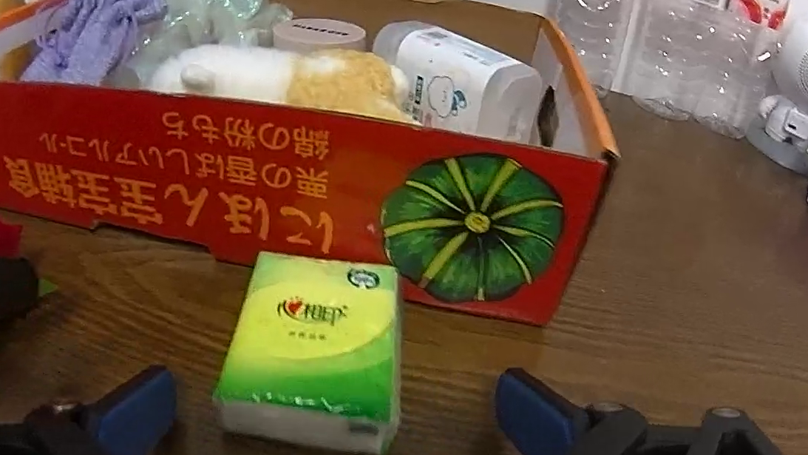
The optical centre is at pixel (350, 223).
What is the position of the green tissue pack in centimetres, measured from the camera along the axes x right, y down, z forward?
[-0.7, 3.4, 14.9]
